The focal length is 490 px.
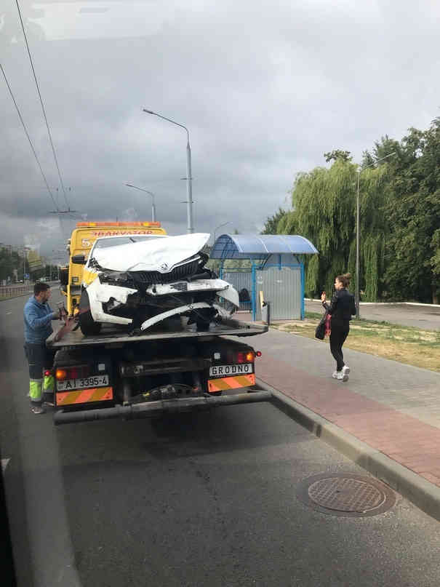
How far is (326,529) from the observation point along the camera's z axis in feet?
11.2

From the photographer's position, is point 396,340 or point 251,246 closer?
point 396,340

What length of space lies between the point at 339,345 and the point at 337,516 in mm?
4331

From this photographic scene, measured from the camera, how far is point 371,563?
300cm

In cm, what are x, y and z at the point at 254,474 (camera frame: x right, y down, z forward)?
(31, 163, 443)

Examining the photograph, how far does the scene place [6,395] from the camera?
7.90 metres

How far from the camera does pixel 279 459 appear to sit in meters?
4.82

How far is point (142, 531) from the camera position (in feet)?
11.2

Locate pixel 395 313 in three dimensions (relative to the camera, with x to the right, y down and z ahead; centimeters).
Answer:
(894, 100, 2514)

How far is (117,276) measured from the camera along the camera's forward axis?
5281 millimetres

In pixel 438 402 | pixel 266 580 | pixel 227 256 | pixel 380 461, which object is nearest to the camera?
pixel 266 580

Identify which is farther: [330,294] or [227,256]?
[330,294]

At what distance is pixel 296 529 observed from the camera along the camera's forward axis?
3420mm

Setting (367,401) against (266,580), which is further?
(367,401)

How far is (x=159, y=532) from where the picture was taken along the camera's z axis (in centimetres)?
339

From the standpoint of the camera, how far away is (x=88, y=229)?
41.0 ft

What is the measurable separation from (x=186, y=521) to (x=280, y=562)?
82cm

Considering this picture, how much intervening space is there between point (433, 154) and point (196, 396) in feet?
99.1

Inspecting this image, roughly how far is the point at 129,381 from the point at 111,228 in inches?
317

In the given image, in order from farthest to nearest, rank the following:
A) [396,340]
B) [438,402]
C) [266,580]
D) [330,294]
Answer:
[330,294], [396,340], [438,402], [266,580]

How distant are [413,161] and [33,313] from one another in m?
31.8

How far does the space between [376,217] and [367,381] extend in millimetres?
23275

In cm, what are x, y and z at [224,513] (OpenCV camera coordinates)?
(3, 164, 366)
